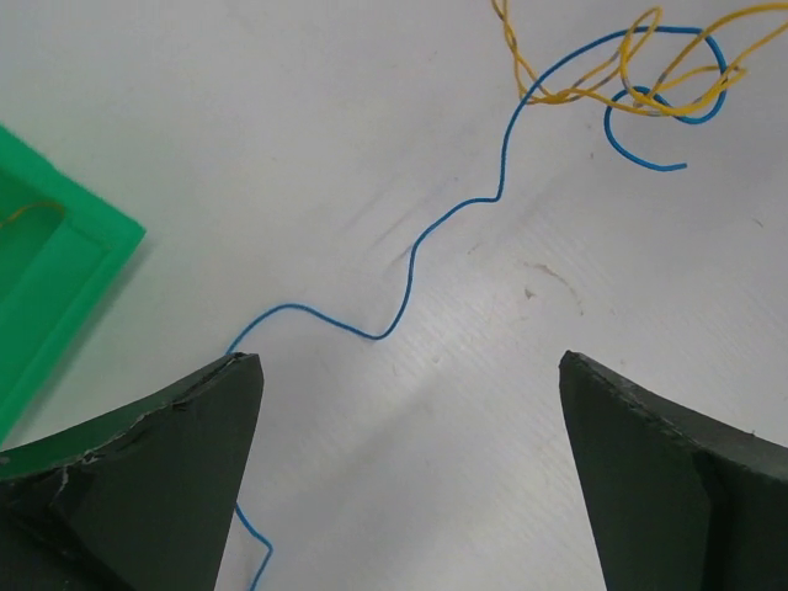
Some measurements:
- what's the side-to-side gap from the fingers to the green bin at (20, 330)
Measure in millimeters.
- 150 mm left
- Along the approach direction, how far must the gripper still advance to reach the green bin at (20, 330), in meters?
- 0.042 m
